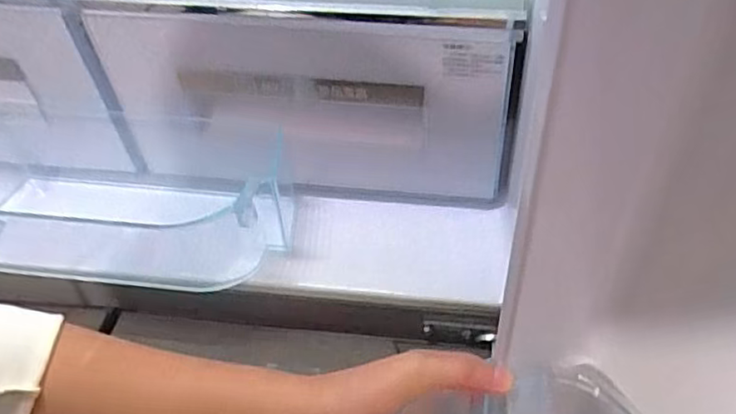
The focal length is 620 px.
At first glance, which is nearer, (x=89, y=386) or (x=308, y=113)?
(x=89, y=386)

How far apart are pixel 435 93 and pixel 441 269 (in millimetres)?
157

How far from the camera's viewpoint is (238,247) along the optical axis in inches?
23.21

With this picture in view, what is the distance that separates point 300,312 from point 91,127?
27.1 cm

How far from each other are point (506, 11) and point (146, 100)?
0.33m

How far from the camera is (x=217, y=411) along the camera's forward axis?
13.76 inches

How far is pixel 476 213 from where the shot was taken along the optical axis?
0.59 metres

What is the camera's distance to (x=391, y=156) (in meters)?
0.58

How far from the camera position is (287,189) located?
0.63 meters

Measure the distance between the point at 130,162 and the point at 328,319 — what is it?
255 mm

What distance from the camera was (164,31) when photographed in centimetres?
51.2

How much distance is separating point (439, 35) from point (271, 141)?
0.656 ft

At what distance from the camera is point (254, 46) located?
1.640 ft

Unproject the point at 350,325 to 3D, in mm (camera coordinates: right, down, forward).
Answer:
(-15, 110, 589)

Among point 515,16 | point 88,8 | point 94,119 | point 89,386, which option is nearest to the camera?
point 89,386

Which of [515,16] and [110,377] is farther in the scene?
[515,16]

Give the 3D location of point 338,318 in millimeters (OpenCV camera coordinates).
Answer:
(-26, 103, 586)

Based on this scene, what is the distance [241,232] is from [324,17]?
0.722ft

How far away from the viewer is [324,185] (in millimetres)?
618

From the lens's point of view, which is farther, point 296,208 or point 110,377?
point 296,208

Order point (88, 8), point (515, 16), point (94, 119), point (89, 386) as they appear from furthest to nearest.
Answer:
point (94, 119), point (88, 8), point (515, 16), point (89, 386)

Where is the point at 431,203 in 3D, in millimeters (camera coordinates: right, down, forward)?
(63, -4, 611)

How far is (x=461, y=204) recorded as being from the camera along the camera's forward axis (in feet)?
1.98
